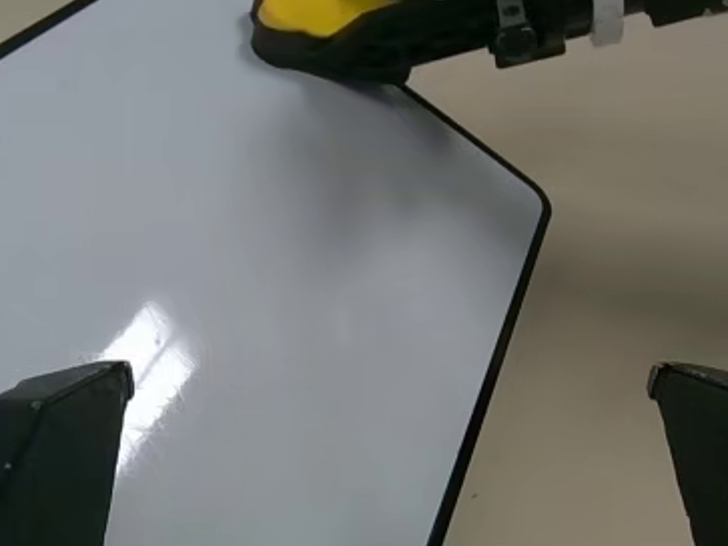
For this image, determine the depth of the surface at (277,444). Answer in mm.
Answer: 208
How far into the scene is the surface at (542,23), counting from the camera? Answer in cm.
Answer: 28.5
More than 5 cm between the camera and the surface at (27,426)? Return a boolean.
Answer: true
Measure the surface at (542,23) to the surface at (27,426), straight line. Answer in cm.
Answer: 25.4
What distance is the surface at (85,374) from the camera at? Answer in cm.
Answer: 8.9
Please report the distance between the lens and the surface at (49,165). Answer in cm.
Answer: 21.3
